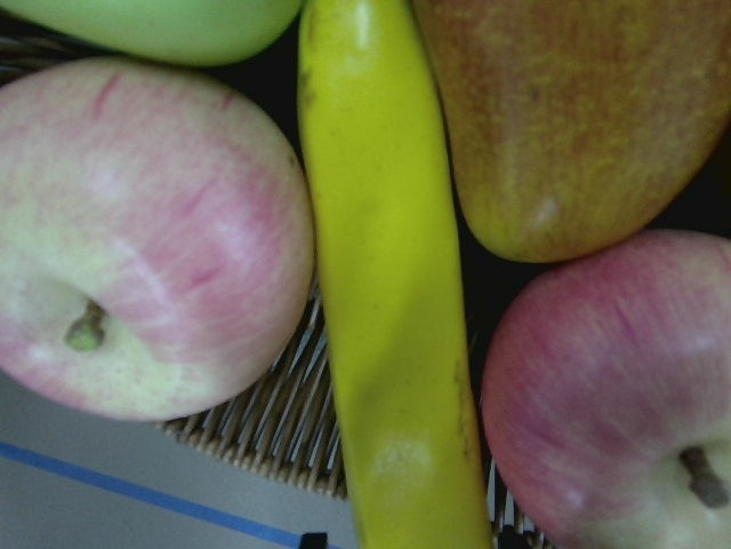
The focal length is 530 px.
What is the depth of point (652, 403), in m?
0.10
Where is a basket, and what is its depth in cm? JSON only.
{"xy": [275, 446], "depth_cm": 17.0}
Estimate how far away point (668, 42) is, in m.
0.08
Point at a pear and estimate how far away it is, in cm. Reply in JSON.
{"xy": [570, 113], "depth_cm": 9.2}
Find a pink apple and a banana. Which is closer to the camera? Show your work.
Pink apple: pixel (149, 240), depth ≈ 9.5 cm
Banana: pixel (387, 287), depth ≈ 12.0 cm
Comparison: 9.5 < 12.0
Closer: pink apple
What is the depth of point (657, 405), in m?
0.10
